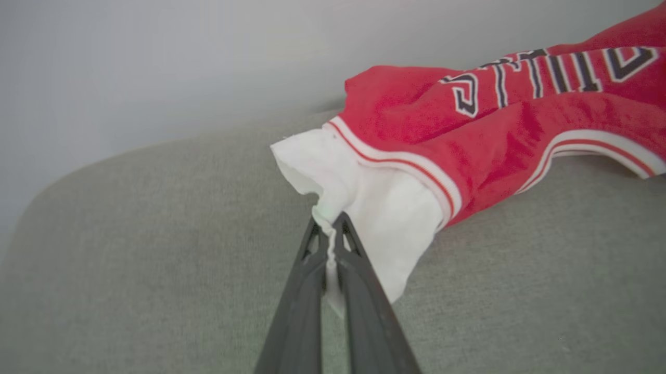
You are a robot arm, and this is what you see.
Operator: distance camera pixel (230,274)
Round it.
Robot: approximately 21 centimetres
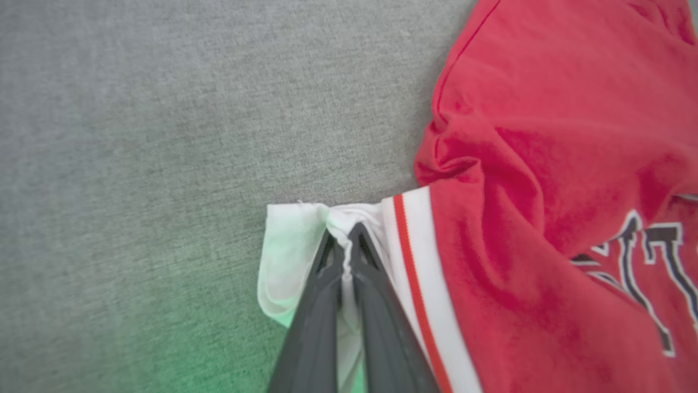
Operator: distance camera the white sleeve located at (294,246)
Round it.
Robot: approximately 10 centimetres
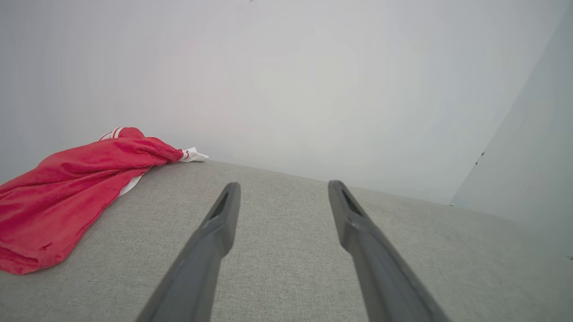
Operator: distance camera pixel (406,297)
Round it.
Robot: approximately 5 centimetres
